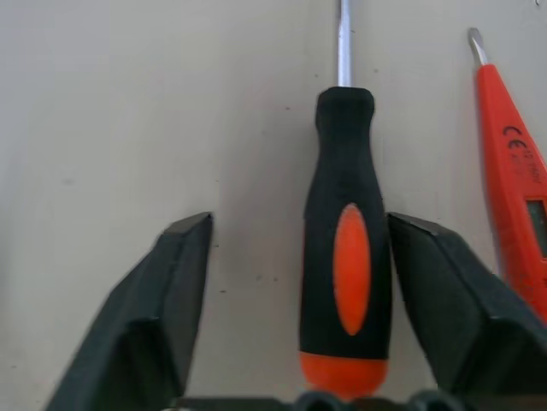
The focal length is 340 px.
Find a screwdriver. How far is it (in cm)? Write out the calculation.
Location: (346, 258)
Endpoints: (307, 197), (382, 200)
Size in pixels = sqrt((382 - 307)**2 + (200 - 197)**2) = 75 px
Actual size ~ 2.0 cm
Distance = focal length * actual size / size in pixels = 340 * 2.0 / 75 = 9.1 cm
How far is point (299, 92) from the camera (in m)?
0.119
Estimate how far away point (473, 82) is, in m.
0.121
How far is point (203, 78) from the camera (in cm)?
12.2
